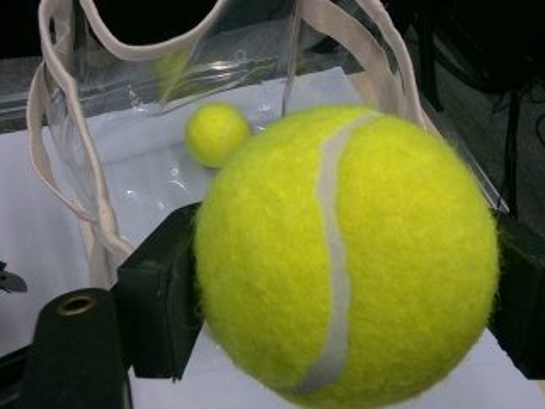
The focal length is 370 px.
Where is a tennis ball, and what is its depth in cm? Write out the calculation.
Position in the image: (218, 126)
Endpoints: (194, 155), (235, 107)
Span in pixels = sqrt((235 - 194)^2 + (155 - 107)^2) = 63 px
True span ≈ 6.3 cm
Depth = focal length * true span / span in pixels = 370 * 6.3 / 63 = 37.0 cm
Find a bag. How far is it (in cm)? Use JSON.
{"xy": [273, 57], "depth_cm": 39.0}
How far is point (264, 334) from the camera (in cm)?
6.3
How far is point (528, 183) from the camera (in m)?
1.360
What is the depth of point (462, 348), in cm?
6.5
